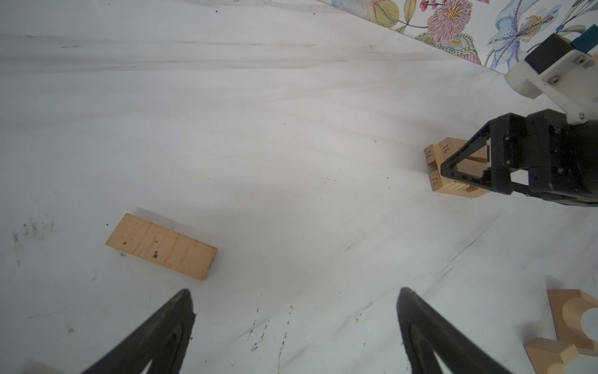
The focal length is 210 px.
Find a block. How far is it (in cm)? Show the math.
Pixel: (140, 238)
Edge pixels: (115, 228), (210, 265)
Span in pixels = √((210 - 115)² + (265 - 228)²) = 102 px
Physical span ≈ 7.6 cm
Depth = focal length × physical span / span in pixels = 210 × 7.6 / 102 = 15.6 cm
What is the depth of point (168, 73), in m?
0.243
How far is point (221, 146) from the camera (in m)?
0.226
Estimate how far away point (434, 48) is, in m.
0.456
